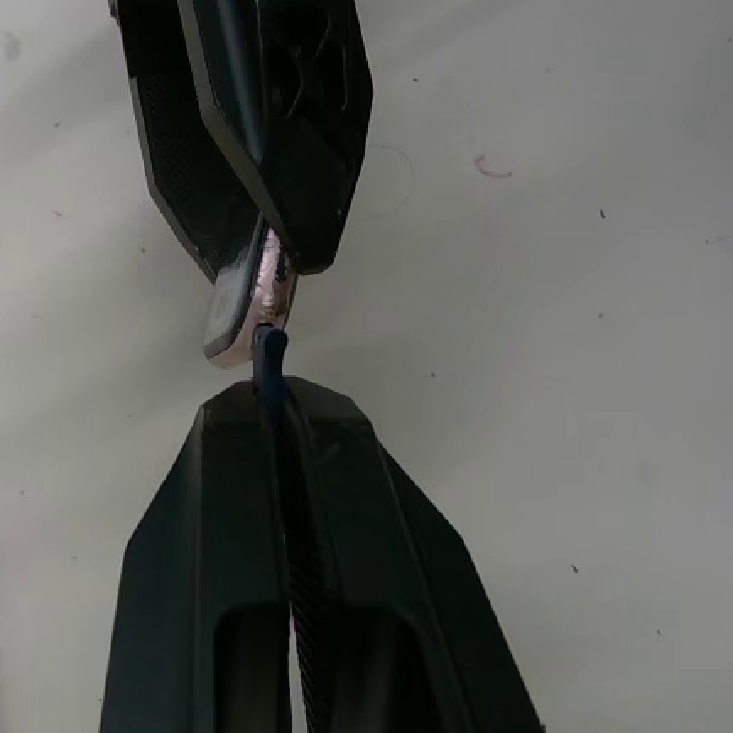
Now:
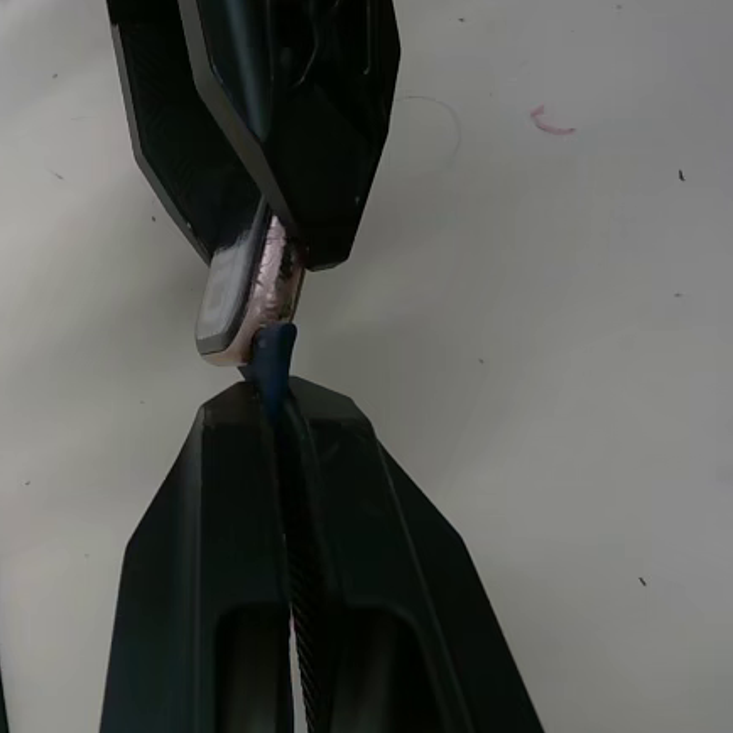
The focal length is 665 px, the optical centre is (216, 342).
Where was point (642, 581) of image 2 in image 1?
[583, 570]
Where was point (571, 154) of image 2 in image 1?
[516, 197]
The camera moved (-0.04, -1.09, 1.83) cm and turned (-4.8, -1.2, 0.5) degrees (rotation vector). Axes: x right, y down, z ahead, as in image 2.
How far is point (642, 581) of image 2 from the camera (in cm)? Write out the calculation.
In image 1: (583, 570)
Lens distortion: too large to triangulate
Depth by eye: about 14.1 cm
